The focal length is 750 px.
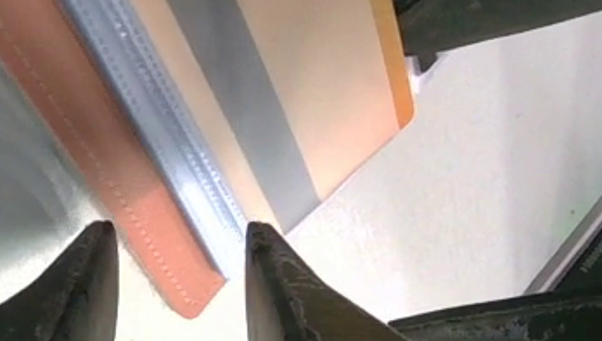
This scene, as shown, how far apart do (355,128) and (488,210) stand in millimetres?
144

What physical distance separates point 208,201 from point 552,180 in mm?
227

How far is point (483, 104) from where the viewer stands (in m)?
0.270

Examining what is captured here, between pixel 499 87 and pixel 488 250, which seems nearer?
pixel 499 87

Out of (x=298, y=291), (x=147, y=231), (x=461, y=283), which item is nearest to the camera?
(x=298, y=291)

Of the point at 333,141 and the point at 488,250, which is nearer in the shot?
the point at 333,141

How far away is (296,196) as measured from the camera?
0.582 ft

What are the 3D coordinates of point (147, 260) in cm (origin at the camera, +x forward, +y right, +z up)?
(16.6, -3.5, -2.0)

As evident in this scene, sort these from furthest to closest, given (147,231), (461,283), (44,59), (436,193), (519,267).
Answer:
(519,267)
(461,283)
(436,193)
(147,231)
(44,59)

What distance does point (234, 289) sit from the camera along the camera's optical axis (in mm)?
201

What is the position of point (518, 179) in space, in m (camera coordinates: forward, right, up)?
(0.318, 0.086, -0.003)

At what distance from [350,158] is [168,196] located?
0.158 feet

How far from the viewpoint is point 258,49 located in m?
0.149

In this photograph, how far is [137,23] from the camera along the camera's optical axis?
0.420ft

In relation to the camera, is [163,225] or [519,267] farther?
[519,267]

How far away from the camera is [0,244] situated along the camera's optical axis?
0.449 ft

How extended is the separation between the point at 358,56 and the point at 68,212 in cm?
7.3

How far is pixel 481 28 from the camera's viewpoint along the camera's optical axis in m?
0.180

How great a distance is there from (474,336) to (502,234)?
19.2 centimetres

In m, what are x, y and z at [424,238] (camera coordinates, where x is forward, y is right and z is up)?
(0.274, 0.042, -0.024)

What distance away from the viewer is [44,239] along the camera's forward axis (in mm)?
145

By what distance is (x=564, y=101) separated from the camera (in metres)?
0.325

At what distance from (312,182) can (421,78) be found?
0.065 m
